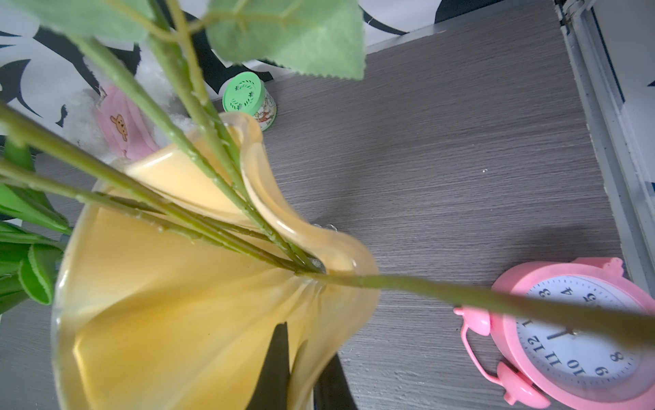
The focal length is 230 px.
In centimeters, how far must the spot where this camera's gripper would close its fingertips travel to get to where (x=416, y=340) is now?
20.8

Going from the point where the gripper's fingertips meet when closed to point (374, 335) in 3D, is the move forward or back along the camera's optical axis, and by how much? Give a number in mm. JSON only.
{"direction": "forward", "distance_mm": 170}

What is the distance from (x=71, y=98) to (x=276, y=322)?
61.6 cm

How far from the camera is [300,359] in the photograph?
7.2 centimetres

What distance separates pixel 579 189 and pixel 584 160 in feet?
0.094

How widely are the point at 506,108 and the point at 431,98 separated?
3.20 inches

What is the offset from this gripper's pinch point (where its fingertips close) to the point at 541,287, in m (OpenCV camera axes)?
(0.197, 0.015, 0.104)

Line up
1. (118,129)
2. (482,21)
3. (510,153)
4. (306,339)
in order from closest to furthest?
1. (306,339)
2. (510,153)
3. (482,21)
4. (118,129)

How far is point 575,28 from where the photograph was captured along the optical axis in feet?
0.867

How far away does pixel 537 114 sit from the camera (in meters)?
0.253

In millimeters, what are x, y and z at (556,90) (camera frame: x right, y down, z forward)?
(266, -120, 252)

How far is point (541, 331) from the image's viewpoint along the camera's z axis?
196mm

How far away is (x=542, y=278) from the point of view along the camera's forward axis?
0.192 m

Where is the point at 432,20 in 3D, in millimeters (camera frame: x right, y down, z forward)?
(163, -241, 317)

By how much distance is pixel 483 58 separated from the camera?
0.286m

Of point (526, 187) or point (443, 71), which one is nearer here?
point (526, 187)

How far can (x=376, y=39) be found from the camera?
0.341 m

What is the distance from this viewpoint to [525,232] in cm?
23.5

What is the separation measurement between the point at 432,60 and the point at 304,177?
228mm

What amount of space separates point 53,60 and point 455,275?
665 mm

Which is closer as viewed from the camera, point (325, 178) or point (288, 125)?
point (325, 178)

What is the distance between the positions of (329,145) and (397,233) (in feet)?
0.495

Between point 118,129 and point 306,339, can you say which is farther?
point 118,129

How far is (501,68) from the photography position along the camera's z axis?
0.906 feet

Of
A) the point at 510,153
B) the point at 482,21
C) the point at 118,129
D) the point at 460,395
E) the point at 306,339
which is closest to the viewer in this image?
the point at 306,339

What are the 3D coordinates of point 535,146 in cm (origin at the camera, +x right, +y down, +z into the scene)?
(23.9, -6.1, 24.7)

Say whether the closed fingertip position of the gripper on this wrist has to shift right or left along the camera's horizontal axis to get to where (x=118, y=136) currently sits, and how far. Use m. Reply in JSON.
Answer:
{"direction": "left", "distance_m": 0.336}
